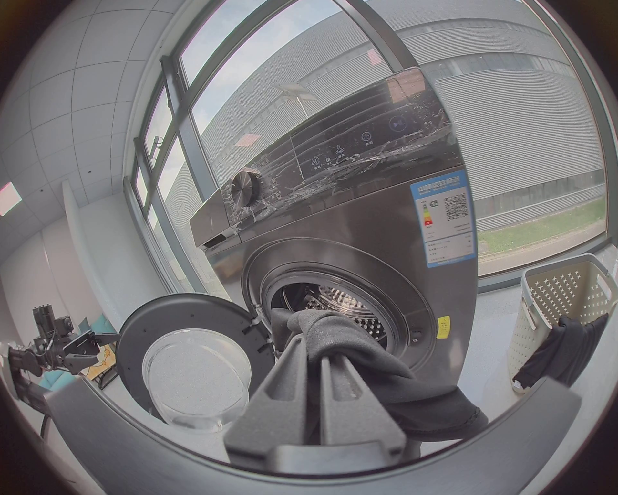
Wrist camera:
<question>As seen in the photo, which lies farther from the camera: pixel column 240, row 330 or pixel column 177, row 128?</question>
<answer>Pixel column 177, row 128.</answer>
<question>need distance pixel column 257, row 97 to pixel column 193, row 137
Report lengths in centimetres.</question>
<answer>Roughly 73.0 cm.</answer>
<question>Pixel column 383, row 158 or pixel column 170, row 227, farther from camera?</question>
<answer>Pixel column 170, row 227.</answer>
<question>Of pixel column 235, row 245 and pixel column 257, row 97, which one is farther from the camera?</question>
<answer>Pixel column 257, row 97.</answer>
